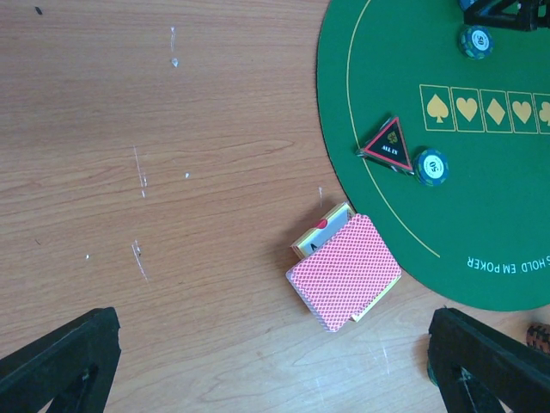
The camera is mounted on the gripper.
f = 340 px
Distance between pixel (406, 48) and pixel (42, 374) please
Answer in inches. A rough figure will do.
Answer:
Around 17 in, point to point.
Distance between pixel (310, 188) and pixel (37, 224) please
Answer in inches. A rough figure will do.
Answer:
Around 9 in, point to point.
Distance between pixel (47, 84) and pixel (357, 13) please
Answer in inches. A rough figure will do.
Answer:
Around 13 in, point to point.
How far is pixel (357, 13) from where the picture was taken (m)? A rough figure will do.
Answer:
0.37 m.
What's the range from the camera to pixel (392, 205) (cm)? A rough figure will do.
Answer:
Somewhere near 35 cm.
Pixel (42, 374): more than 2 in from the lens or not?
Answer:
yes
